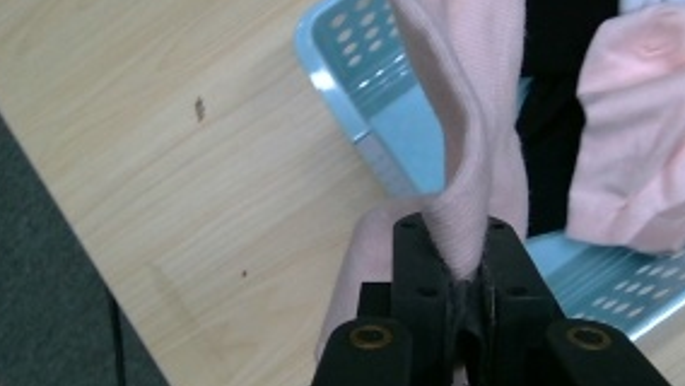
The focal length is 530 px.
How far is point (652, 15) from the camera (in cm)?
27.2
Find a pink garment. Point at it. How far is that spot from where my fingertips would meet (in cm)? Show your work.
Where the fingertips would meet: pixel (447, 264), depth: about 11.4 cm
Pink garment: pixel (652, 186), depth: about 29.3 cm
Forward = object depth - fingertip depth = 29.3 - 11.4 = 17.9 cm
Right of the fingertips: about 13.0 cm
Down from the fingertips: about -3.1 cm
Total distance = sqrt(forward^2 + right^2 + down^2) = sqrt(17.9^2 + 13.0^2 + (-3.1)^2) = 22.3 cm
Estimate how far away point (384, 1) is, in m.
0.273
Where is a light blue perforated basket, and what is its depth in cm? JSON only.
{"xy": [625, 288], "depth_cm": 28.0}
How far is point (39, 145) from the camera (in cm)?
33.9
